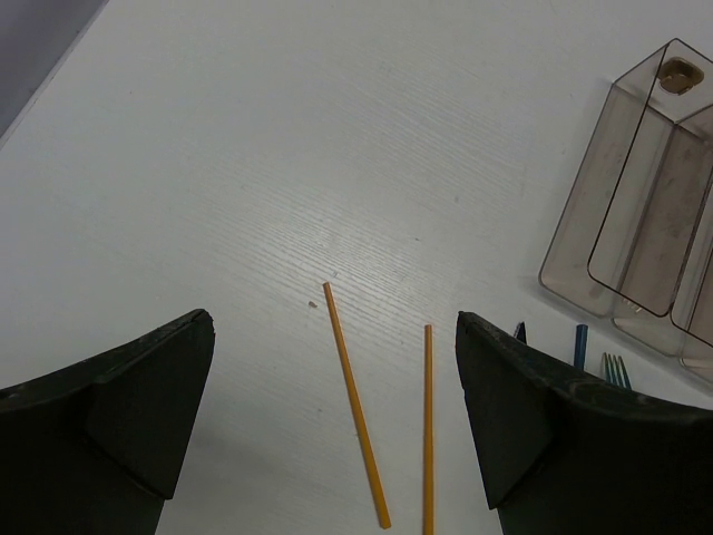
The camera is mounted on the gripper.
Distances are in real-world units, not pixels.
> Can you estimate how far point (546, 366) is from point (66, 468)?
3.7 inches
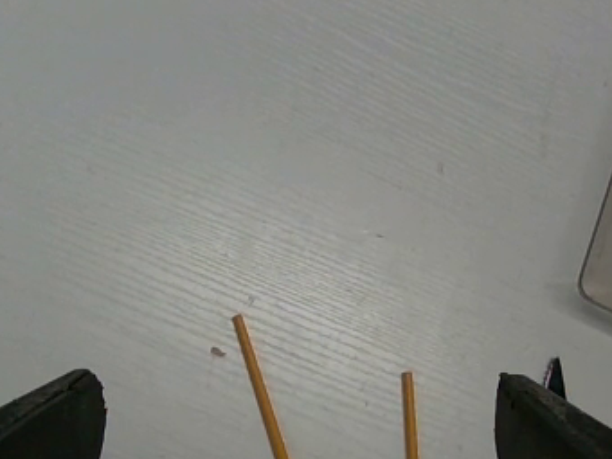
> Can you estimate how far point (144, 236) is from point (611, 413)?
10.2 inches
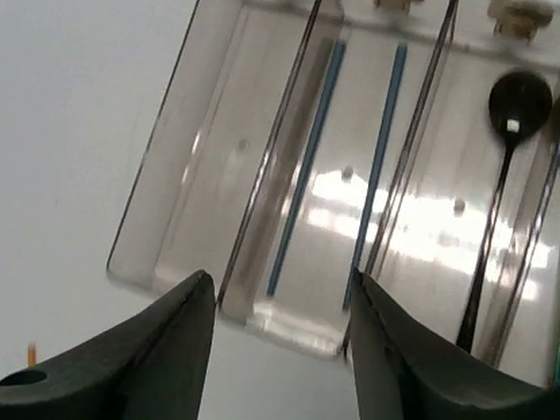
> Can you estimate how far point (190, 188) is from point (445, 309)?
7.9 inches
